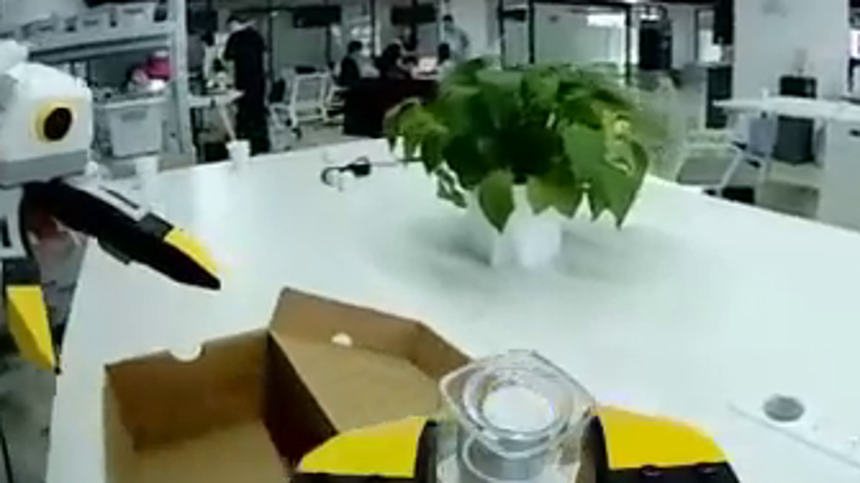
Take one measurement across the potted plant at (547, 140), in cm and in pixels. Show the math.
Physical size: about 29.1 cm
Edges: (453, 202), (625, 90)
Apparent size = sqrt((625 - 453)^2 + (202 - 90)^2) = 205 px
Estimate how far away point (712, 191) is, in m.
2.65
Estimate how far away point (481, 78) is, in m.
0.67
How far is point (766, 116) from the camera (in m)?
4.48
